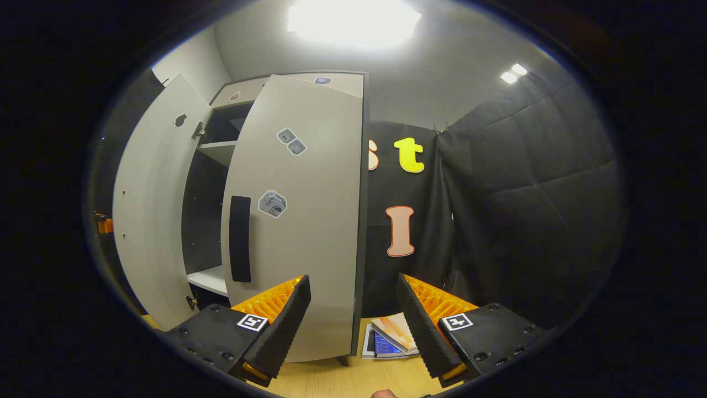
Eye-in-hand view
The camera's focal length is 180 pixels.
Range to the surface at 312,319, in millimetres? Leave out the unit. 302
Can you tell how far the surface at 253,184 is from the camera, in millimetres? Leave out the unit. 288
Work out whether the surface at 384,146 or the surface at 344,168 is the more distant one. surface at 384,146
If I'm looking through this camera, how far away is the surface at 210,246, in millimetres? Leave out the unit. 460
